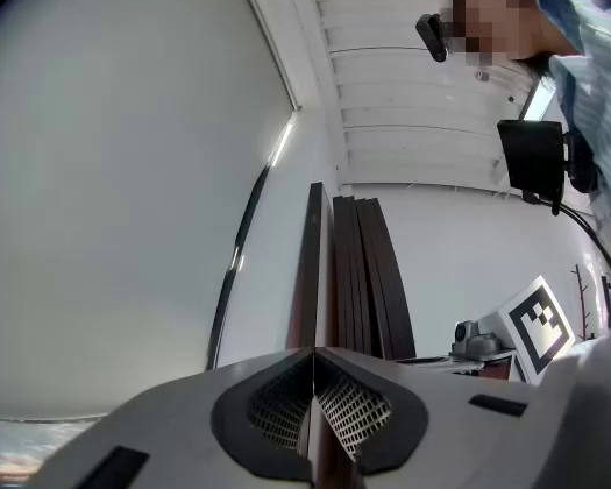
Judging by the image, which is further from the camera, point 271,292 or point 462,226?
point 462,226

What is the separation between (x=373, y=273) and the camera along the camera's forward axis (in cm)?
74.1

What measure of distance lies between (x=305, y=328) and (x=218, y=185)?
2.150 ft

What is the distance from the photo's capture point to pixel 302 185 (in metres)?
0.870

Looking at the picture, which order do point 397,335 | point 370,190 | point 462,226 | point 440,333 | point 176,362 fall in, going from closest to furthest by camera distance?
1. point 176,362
2. point 397,335
3. point 440,333
4. point 462,226
5. point 370,190

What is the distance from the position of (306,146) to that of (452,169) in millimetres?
1807

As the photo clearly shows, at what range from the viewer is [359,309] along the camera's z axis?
0.686 m

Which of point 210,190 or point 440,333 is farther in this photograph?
point 440,333

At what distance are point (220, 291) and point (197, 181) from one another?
1.434 feet

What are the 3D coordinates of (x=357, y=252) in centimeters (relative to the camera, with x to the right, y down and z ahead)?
(24.7, 3.4, 80.7)

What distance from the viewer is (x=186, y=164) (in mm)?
504

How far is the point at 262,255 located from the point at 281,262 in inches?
3.94

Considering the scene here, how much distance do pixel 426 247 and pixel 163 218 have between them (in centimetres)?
201.4

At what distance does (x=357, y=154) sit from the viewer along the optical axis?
6.161 ft

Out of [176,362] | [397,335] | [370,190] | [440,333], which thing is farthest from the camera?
[370,190]

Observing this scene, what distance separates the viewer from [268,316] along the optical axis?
24.20 inches

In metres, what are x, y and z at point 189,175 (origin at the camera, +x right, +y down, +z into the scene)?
(-0.389, -0.240, 0.519)

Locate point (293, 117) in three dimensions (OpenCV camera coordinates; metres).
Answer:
(-0.094, -1.007, 1.240)

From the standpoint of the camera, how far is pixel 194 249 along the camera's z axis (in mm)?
562

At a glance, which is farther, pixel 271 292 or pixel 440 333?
pixel 440 333

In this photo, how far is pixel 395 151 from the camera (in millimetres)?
1721

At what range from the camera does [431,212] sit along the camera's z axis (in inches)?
68.45

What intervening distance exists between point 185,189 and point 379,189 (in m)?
2.104
